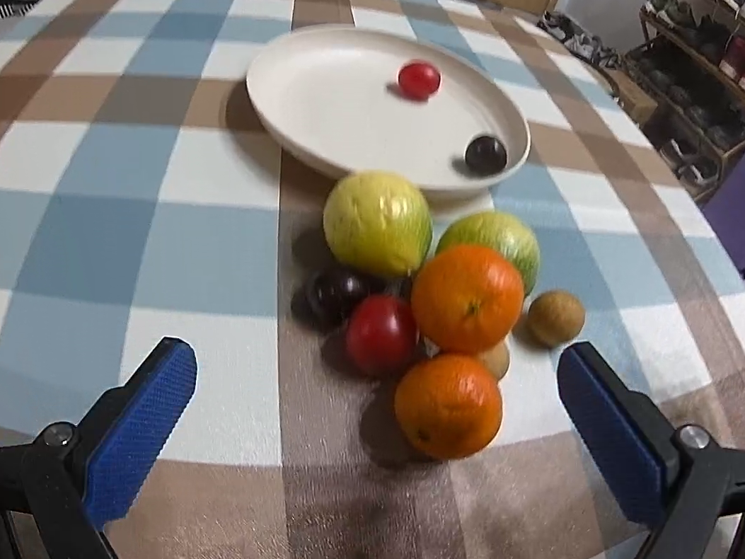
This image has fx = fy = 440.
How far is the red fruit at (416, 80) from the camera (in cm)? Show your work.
Physical size ≈ 3.3 cm
Endpoints: (398, 74), (439, 88)
Size in pixels = sqrt((439 - 398)^2 + (88 - 74)^2) = 43 px
Depth = focal length * physical size / size in pixels = 440 * 3.3 / 43 = 33.8 cm
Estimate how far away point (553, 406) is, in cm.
18.1
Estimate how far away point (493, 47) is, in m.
0.476
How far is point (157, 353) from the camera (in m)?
0.095
